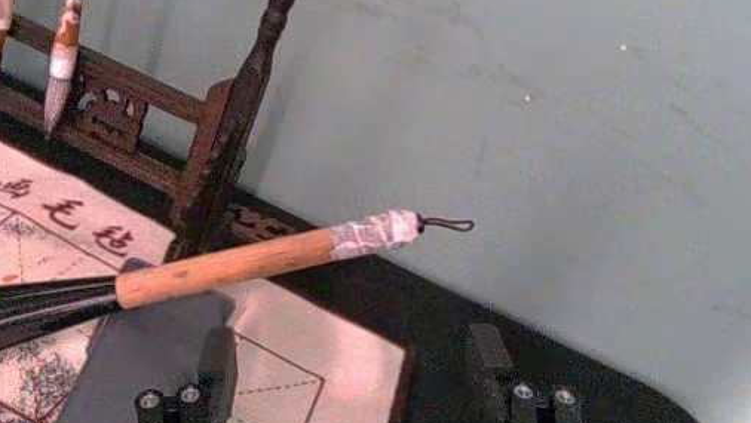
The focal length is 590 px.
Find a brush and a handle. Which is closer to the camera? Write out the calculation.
Brush: at (64, 55), depth ≈ 30.5 cm
Handle: at (394, 229), depth ≈ 21.8 cm
Depths: 21.8 < 30.5
Closer to the camera: handle
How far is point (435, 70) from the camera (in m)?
0.397
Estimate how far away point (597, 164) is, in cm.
38.9
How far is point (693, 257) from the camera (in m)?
0.394
